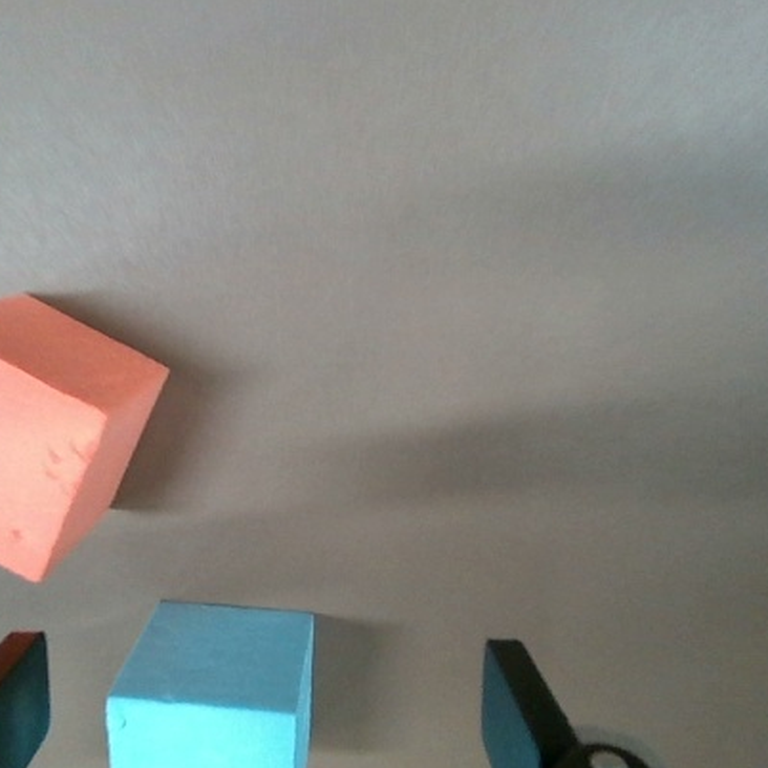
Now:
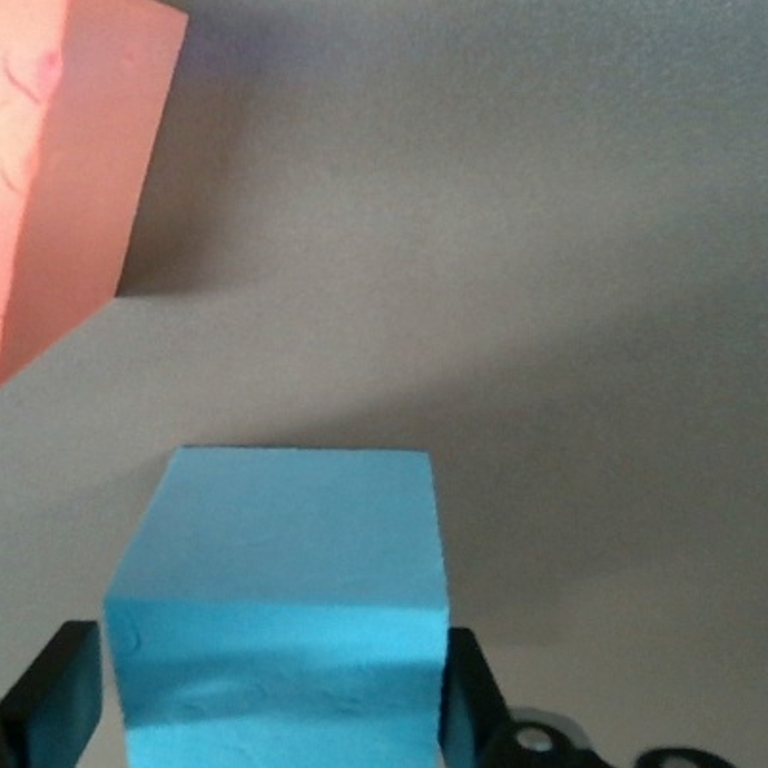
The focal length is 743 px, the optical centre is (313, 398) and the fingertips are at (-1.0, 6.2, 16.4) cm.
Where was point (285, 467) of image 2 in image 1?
[222, 619]
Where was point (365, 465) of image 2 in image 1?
[272, 621]
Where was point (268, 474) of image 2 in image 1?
[211, 624]
